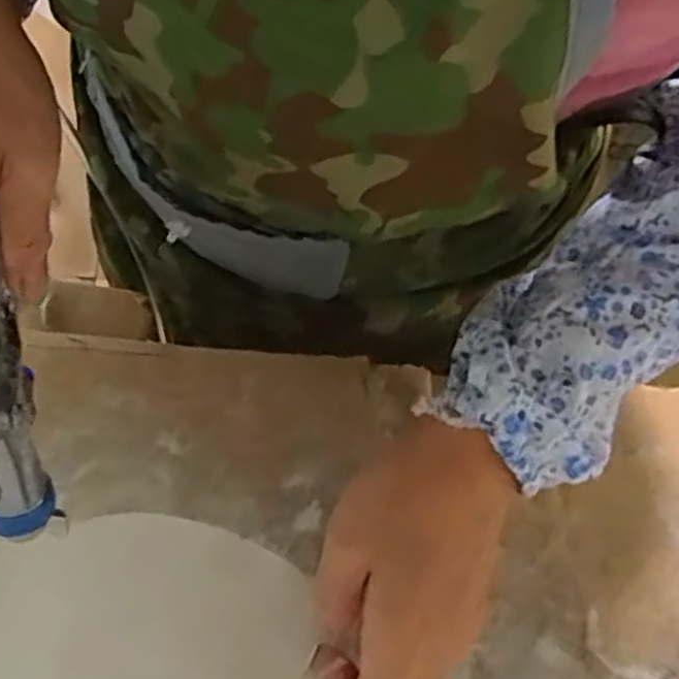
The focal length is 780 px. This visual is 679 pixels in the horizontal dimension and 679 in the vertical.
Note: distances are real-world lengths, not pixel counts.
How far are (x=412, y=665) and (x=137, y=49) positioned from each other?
9.63 inches

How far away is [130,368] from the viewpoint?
0.414 metres

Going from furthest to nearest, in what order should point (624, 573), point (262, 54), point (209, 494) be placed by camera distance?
point (624, 573), point (209, 494), point (262, 54)

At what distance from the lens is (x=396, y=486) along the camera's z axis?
1.062 feet

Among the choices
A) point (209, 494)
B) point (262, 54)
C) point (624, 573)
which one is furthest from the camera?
point (624, 573)

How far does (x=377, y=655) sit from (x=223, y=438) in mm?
135

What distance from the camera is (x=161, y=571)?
1.231 ft

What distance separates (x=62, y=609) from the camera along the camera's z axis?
0.360m

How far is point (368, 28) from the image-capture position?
0.203 meters

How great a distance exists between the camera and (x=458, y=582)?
12.67 inches

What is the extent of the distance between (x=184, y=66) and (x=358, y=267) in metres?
0.193

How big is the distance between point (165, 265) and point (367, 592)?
254 millimetres

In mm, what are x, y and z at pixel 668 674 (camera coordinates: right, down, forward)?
(153, 157, 434)

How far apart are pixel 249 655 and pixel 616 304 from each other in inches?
8.60

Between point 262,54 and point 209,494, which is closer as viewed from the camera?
point 262,54

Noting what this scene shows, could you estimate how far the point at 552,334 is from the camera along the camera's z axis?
32.4 cm

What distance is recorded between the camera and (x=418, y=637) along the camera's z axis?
0.310 m

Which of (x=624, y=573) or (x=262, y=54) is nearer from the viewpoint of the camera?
(x=262, y=54)

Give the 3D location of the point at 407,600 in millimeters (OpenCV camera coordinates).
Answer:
(22, 94, 312)

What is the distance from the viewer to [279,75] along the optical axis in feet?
0.726

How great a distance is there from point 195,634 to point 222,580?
0.026 m

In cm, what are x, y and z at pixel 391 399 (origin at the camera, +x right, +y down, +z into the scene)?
(2.4, 2.9, 43.3)
